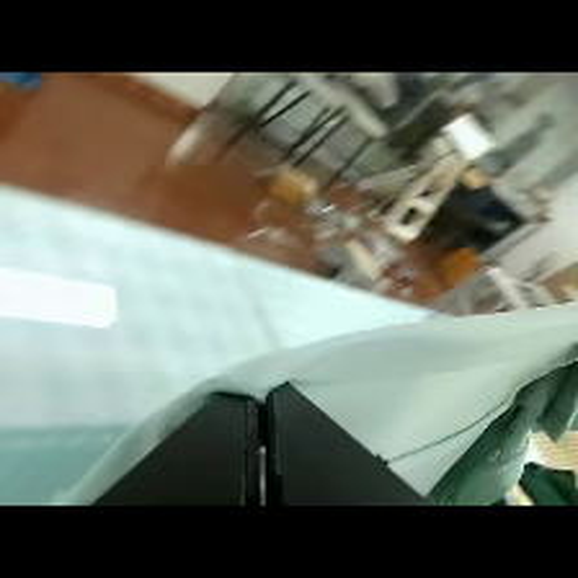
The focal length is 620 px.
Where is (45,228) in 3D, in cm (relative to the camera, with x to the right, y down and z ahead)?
(-31.5, -9.9, 87.0)

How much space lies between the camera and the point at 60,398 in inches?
27.43

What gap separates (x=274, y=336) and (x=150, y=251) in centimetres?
27.9

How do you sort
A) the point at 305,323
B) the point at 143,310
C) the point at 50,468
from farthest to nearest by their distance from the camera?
the point at 305,323, the point at 143,310, the point at 50,468

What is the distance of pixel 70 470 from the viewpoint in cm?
64.4

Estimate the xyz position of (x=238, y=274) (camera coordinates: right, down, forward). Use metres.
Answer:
(-0.059, -0.046, 1.184)

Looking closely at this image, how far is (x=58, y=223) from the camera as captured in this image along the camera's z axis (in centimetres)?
89.8

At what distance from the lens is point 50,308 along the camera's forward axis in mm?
780

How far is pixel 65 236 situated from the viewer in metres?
0.892

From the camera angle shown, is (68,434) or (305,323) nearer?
(68,434)

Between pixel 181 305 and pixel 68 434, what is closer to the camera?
pixel 68 434

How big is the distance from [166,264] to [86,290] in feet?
0.666

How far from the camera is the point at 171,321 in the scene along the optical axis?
0.942 meters

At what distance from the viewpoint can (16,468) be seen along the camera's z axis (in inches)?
23.79

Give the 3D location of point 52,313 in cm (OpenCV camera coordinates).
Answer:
(-27.2, 1.8, 77.6)

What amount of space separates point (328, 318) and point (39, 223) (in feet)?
2.225

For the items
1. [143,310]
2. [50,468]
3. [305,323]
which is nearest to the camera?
[50,468]

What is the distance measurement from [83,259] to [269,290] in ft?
1.443

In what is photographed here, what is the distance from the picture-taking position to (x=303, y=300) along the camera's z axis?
1320 mm

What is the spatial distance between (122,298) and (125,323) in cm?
5.0

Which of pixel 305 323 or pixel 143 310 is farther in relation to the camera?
pixel 305 323

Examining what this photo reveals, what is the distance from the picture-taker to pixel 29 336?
72.4 cm

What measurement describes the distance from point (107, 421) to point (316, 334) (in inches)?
24.25
